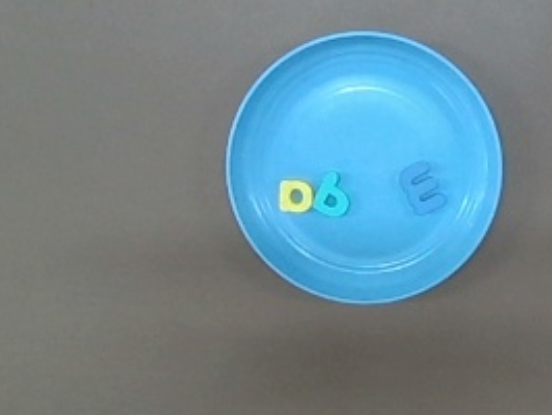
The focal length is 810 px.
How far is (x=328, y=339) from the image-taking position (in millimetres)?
626

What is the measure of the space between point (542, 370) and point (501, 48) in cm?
25.0

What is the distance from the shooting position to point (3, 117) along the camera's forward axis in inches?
24.81

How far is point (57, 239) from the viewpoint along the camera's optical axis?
643 millimetres

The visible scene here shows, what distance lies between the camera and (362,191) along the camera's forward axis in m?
0.59

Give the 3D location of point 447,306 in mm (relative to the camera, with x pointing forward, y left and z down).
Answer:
(608, -132, 76)

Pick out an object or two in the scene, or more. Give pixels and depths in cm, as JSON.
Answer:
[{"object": "blue plate", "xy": [364, 127], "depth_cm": 58.6}]

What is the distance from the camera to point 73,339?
25.85 inches

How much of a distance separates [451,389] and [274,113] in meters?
0.25

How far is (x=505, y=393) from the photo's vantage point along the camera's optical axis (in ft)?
2.01

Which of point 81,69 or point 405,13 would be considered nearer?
point 405,13

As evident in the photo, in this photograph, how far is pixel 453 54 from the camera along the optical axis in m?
0.57

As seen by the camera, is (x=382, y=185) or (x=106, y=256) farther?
(x=106, y=256)

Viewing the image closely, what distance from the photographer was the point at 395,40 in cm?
55.4

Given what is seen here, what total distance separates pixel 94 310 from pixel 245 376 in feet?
0.42

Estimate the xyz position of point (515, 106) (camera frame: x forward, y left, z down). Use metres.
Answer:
(0.572, -0.176, -0.074)

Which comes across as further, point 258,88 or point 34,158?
point 34,158

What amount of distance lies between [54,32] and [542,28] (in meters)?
0.35
